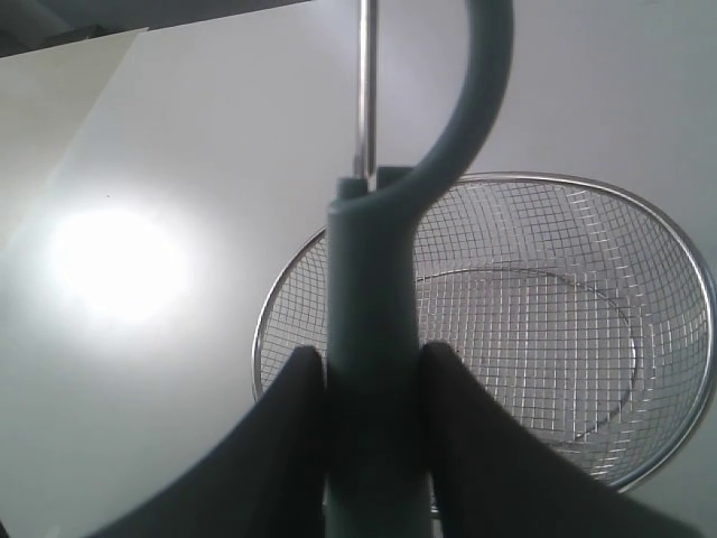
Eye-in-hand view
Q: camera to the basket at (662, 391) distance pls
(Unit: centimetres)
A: 31.6
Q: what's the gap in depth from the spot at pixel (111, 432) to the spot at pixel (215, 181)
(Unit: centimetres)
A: 12.2
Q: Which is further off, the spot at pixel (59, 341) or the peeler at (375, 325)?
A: spot at pixel (59, 341)
